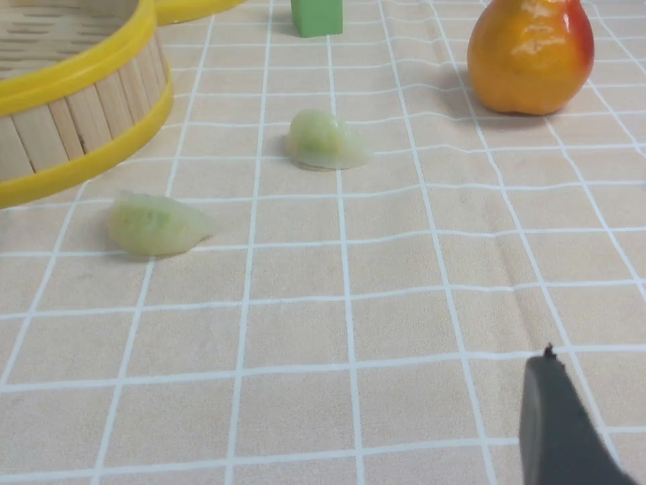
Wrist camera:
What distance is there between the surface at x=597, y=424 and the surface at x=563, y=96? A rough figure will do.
23 cm
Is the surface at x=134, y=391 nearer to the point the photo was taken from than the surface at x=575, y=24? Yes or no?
Yes
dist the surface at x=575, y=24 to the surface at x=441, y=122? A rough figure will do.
10 cm
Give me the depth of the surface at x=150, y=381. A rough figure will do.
26 cm
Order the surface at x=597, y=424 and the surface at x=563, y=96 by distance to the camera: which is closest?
The surface at x=597, y=424
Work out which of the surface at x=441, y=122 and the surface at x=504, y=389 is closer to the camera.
The surface at x=504, y=389
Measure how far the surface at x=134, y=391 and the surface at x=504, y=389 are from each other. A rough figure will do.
15 cm
